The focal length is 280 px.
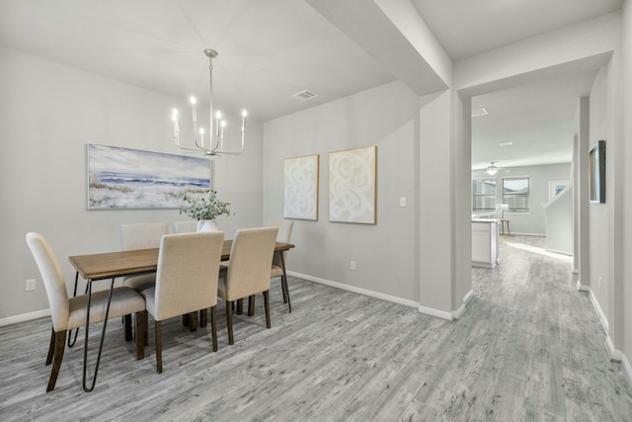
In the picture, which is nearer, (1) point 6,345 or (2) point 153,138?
(1) point 6,345

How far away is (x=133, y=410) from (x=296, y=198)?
3288mm

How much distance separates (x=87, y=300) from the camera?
201cm

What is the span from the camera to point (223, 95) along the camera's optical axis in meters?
3.82

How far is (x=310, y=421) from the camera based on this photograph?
154 cm

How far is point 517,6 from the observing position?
2.05 meters

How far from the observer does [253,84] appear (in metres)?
3.48

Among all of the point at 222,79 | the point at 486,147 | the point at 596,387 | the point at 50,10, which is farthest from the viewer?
the point at 486,147

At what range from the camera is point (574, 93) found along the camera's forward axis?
11.6 ft

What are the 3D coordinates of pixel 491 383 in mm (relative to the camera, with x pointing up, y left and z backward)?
(-1151, -1168, -1862)

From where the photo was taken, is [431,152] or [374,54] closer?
[374,54]

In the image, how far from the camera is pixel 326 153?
410 cm

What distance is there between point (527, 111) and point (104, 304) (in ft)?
18.6

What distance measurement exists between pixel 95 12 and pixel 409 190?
10.8 feet

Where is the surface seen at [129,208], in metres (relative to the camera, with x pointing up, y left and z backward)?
(0.04, 2.31, -3.47)

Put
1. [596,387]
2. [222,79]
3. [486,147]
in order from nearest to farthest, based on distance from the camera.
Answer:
[596,387]
[222,79]
[486,147]

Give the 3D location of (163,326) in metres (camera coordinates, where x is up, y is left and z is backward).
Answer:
(-1.12, 1.48, -2.70)

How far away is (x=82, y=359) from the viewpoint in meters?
2.10

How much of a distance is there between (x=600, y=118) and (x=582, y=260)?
203cm

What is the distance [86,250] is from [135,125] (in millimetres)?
1611

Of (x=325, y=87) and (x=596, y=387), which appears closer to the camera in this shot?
(x=596, y=387)

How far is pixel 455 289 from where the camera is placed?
114 inches

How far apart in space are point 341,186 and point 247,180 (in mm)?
1789
